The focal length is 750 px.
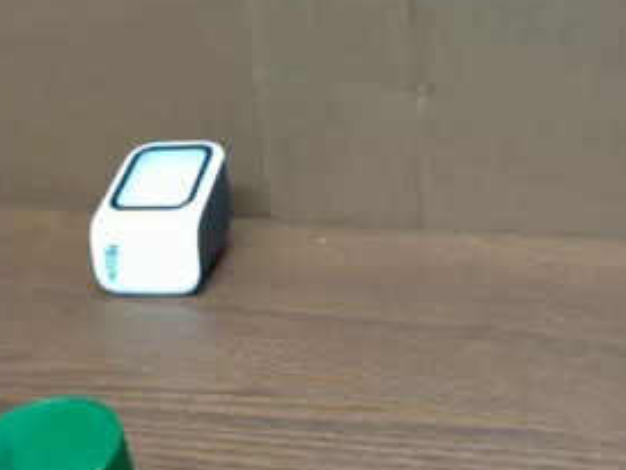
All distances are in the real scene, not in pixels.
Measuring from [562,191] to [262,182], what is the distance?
268 millimetres

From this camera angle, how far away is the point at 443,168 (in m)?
0.628

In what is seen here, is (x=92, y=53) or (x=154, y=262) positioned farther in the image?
(x=92, y=53)

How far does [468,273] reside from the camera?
0.565 meters

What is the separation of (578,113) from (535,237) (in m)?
0.106

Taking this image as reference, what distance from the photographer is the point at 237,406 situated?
43.6 centimetres

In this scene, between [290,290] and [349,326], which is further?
[290,290]

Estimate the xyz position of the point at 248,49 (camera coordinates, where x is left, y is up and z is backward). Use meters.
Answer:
(0.056, 0.161, -0.651)

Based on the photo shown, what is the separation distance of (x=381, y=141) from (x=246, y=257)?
0.499 feet

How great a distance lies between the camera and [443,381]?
17.28 inches

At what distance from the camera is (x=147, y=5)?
0.672 meters

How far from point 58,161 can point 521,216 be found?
0.481 m

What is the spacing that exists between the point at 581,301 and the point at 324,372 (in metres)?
0.187

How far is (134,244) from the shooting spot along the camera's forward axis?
0.565 meters

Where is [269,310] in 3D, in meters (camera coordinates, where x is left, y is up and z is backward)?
(0.032, -0.055, -0.540)

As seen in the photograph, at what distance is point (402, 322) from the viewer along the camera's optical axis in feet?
1.668

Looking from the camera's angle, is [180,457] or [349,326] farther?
[349,326]

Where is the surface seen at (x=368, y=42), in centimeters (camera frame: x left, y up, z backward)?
(-4.4, 15.6, -60.8)

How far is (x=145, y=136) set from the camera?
73.1 centimetres

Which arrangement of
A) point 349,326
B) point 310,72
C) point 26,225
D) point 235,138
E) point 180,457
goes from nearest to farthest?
point 180,457, point 349,326, point 310,72, point 235,138, point 26,225

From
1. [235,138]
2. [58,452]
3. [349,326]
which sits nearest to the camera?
[58,452]

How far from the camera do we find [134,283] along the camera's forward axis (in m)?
0.576

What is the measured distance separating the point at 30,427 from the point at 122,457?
4.4 centimetres
